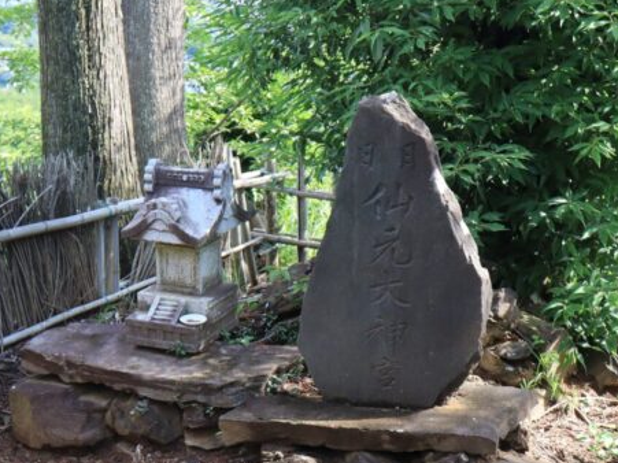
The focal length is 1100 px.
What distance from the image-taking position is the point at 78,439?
5.90m

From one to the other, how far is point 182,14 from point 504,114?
192 inches

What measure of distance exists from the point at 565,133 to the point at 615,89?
574 millimetres

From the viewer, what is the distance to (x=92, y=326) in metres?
6.53

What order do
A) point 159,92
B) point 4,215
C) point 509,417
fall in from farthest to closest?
point 159,92 > point 4,215 > point 509,417

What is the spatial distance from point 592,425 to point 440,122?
195 cm

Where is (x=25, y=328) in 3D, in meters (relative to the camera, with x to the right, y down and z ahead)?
(-1.82, 0.62, 7.03)

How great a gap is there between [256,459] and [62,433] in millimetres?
1125

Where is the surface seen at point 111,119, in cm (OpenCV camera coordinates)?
(-146, -82, 818)

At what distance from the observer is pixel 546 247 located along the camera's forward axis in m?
6.87

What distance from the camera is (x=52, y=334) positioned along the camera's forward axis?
6.34m

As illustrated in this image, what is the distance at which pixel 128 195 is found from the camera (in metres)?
8.27

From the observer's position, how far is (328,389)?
562cm

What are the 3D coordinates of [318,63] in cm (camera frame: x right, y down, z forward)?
(6, -108, 715)

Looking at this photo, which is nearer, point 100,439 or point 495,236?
point 100,439

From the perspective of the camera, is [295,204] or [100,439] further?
[295,204]

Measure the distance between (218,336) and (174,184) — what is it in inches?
37.1

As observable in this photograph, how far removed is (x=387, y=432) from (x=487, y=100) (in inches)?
92.0

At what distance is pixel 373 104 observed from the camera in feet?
17.9

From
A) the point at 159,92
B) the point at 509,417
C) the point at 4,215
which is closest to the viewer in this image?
the point at 509,417

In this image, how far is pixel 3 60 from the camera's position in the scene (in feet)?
58.4

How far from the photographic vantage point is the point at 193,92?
14262mm
